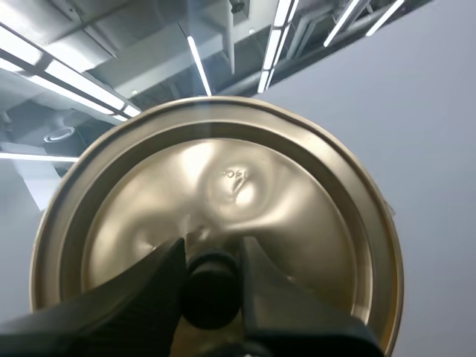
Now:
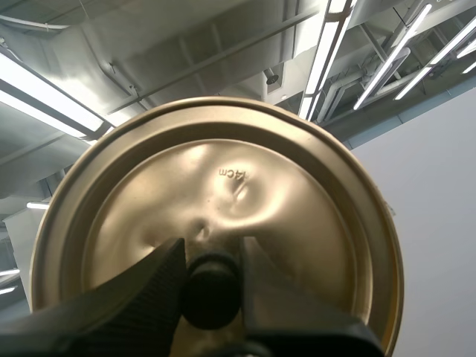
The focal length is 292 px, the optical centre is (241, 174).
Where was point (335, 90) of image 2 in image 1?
[305, 23]
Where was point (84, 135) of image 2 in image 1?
[21, 70]
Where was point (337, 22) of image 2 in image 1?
out of view
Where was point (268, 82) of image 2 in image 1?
[233, 11]
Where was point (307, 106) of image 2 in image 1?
[275, 41]
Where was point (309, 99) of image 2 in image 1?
[278, 32]
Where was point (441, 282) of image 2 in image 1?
[405, 203]
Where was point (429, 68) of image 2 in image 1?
[401, 2]
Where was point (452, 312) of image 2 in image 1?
[413, 231]
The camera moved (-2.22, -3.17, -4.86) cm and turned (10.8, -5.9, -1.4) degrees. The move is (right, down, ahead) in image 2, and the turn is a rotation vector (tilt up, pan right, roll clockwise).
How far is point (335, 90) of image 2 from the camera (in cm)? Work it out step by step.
Same point in image 1: (305, 23)
Lens distortion: small
Without the rotation = (305, 23) rotated by (-10.8, 5.9, 1.4) degrees = (334, 86)
Disparity in y = 86 − 90 = -4 px, too small to triangulate
Depth by eye ≈ 328.3 cm
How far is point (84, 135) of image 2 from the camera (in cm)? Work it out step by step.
Same point in image 1: (21, 70)
Lens distortion: small
Without the rotation = (21, 70) rotated by (-10.8, 5.9, 1.4) degrees = (75, 129)
Disparity in x = 75 − 84 = -9 px, too small to triangulate
Depth by eye ≈ 154.1 cm
